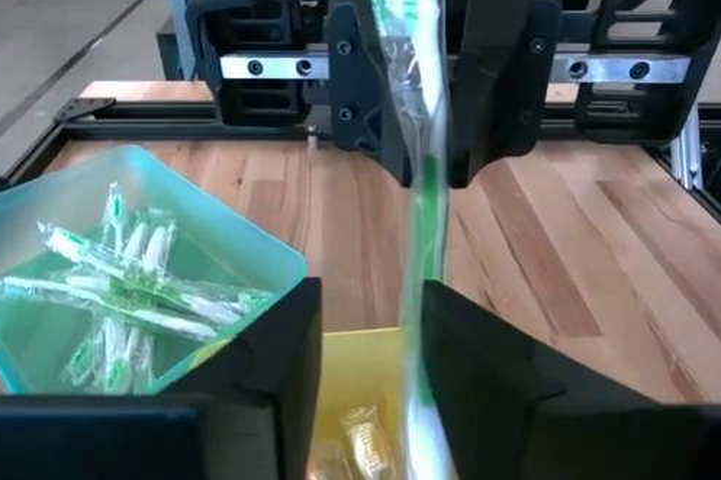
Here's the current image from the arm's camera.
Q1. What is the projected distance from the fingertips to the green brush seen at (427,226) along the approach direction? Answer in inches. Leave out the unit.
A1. 0.4

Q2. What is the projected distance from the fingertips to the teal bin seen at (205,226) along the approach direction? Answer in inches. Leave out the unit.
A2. 11.3

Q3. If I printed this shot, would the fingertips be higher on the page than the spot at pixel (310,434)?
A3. yes

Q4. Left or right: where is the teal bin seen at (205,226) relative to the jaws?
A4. left

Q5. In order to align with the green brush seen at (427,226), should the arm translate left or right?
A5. right

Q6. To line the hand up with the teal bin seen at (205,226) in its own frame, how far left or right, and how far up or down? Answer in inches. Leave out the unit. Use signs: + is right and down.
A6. (-4.7, 3.3)

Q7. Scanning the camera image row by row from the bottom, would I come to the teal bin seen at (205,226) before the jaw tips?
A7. no

